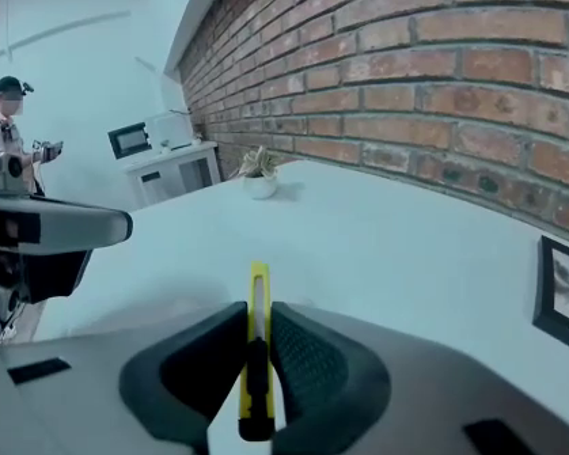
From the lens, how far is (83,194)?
1.377m

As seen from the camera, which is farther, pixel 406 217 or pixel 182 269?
pixel 406 217

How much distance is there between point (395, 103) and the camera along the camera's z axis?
31.2 centimetres

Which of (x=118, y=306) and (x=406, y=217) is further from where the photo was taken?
(x=406, y=217)

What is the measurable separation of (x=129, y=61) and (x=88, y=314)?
2166mm

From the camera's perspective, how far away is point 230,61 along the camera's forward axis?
0.684 metres

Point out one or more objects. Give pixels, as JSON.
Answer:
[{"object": "utility knife", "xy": [258, 341]}]

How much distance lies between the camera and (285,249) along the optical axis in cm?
24.1

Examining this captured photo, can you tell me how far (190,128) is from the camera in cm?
115.2

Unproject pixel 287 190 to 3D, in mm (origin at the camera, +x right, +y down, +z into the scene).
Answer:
(6, -70, 387)

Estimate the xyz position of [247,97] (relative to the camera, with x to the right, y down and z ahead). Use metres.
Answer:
(-0.137, -0.507, 0.689)

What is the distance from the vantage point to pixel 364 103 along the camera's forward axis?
361 mm

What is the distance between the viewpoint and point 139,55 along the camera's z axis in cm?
116.6

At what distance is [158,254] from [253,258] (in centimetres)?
13.7

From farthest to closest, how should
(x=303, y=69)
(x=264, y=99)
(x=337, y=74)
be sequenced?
(x=264, y=99) > (x=303, y=69) > (x=337, y=74)

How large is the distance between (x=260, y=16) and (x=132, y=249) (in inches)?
29.12

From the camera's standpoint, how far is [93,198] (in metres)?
1.438

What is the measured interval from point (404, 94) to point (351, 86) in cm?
12.0
